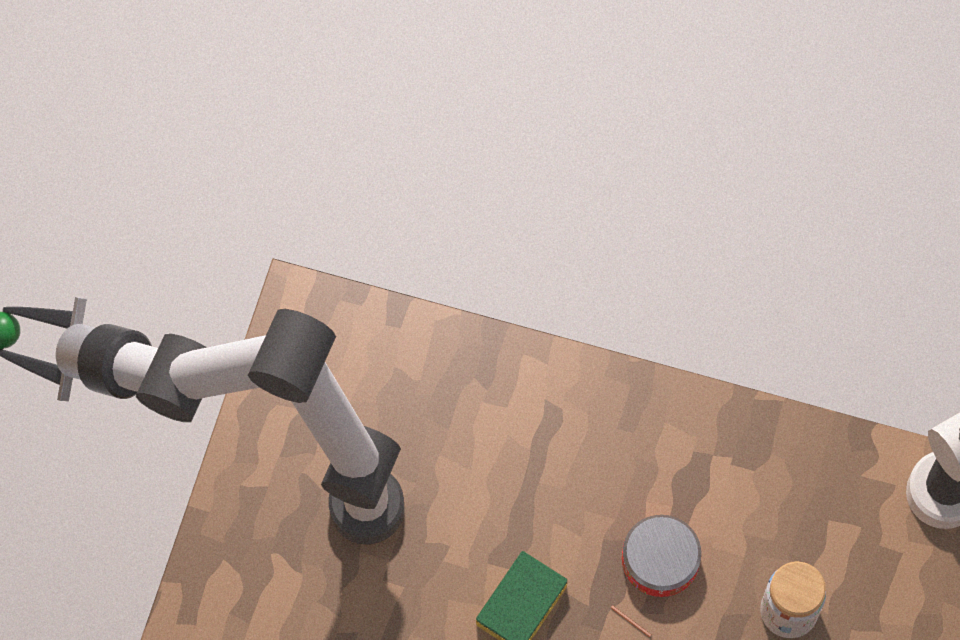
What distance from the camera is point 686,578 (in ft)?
9.418

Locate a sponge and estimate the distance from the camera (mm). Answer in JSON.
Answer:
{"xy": [521, 600], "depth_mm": 2871}

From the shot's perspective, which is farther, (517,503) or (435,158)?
(435,158)

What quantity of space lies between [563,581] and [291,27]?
4.814 feet

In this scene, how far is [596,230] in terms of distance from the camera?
397.1 centimetres

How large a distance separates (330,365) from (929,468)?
67.3 centimetres

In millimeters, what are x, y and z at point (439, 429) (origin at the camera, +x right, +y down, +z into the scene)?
(-45, 122, 2968)

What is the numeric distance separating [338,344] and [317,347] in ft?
1.588

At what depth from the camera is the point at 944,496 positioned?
2.873m

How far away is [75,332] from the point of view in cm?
275.2

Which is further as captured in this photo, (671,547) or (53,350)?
(53,350)

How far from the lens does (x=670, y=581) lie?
286.9cm

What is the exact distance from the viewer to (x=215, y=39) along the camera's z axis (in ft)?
13.405

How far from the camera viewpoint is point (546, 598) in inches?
113.05

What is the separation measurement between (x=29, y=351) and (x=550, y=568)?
1.278 metres

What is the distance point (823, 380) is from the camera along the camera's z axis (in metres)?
3.885

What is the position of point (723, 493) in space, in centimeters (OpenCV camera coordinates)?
(26.8, 19.1, 294.0)

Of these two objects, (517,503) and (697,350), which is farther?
(697,350)
